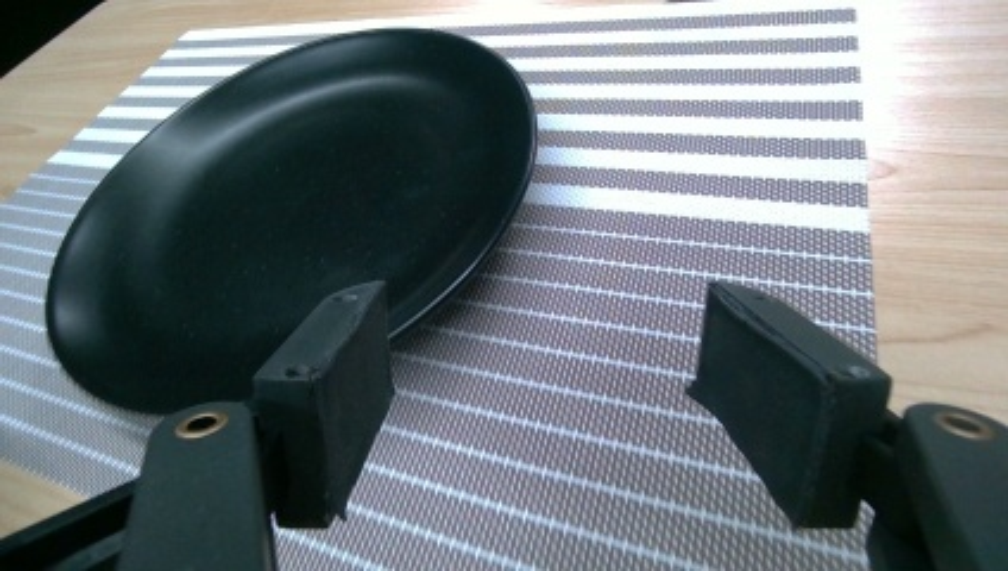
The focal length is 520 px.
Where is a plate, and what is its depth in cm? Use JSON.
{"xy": [334, 177], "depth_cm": 24.4}
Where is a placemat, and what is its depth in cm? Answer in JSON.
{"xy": [550, 465], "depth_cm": 15.1}
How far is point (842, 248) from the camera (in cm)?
16.9
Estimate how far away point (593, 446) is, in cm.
15.1
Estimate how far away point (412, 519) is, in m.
0.151
